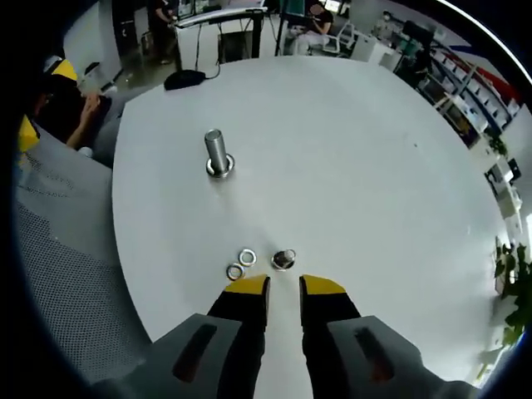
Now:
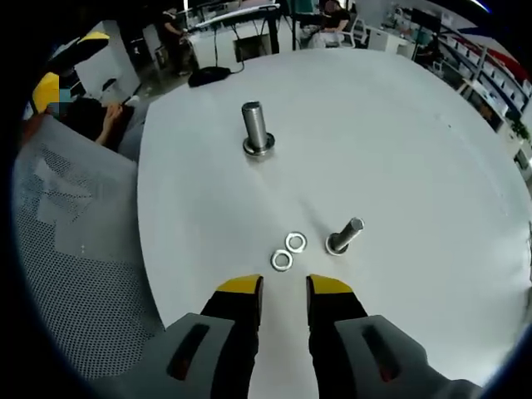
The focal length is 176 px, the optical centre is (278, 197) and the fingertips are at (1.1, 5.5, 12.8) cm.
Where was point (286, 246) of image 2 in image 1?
[239, 260]
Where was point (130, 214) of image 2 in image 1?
[105, 216]
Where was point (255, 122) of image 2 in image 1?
[216, 150]
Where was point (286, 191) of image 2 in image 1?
[241, 212]
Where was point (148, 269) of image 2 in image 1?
[125, 272]
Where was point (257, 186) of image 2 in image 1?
[216, 206]
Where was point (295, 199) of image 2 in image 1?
[249, 220]
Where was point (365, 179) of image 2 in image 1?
[316, 204]
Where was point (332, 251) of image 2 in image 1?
[279, 266]
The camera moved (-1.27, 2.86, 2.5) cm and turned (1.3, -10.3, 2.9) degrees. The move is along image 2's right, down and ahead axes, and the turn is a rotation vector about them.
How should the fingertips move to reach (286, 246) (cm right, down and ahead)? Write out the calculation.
Match in image 1: (239, 260)
Lens distortion: too large to triangulate
Depth by eye ~ 14.9 cm
Right of the camera = (x - centre x) * depth / focal length = (286 - 278) * 14.9 / 176 = 0.7 cm
Down from the camera = (y - centre y) * depth / focal length = (246 - 197) * 14.9 / 176 = 4.1 cm
Offset = (right, down, depth) - fingertips = (0.7, 4.1, 14.9) - (1.1, 5.5, 12.8) = (-0.4, -1.4, 2.1) cm
If I closed now, would that point be between the fingertips? no
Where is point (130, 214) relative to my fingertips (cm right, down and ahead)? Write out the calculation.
Match in image 1: (105, 216)
Lens distortion: too large to triangulate
Depth by eye ~ 18.4 cm
Right of the camera ~ -21.1 cm
Down from the camera ~ 2.3 cm
Offset = (right, down, depth) - fingertips = (-21.1, 2.3, 18.4) - (1.1, 5.5, 12.8) = (-22.2, -3.2, 5.6) cm
If I closed now, would that point be between the fingertips? no
